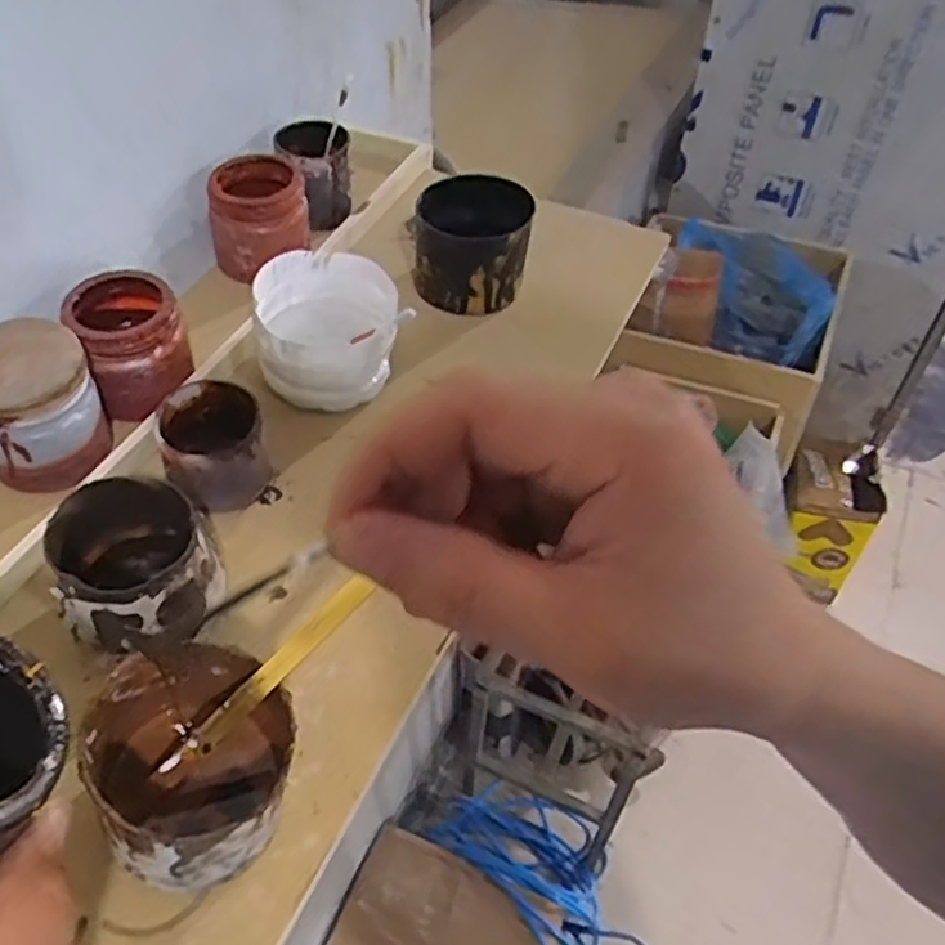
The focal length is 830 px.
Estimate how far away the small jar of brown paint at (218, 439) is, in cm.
38.2
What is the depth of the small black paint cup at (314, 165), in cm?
51.8
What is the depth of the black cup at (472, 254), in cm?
47.3
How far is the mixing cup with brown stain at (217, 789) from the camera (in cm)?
29.0
